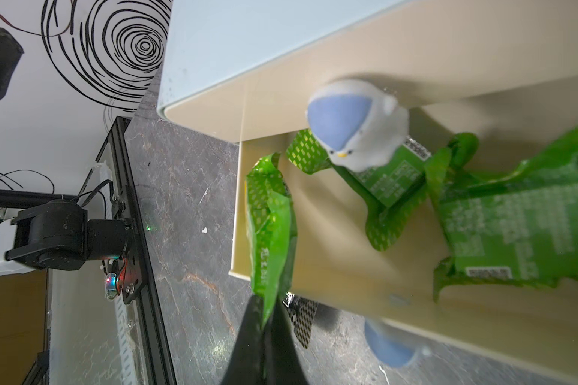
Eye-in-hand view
Input: If the screen darkens row by row starting at the bottom, which of the plush bird at pixel 356,117 or the green packet at pixel 268,201 goes dark first?
Output: the green packet
Input: Is the claim 'the green packet at pixel 268,201 is nearer the camera than the plush bird at pixel 356,117' true?
Output: no
Input: In the camera image, is it false that the plush bird at pixel 356,117 isn't on the green packet at pixel 268,201's right?
Output: yes
Input: Suppose the camera were aimed squarely at the green packet at pixel 268,201. Which way, right or left, should it pan to center the plush bird at pixel 356,117?
Output: right
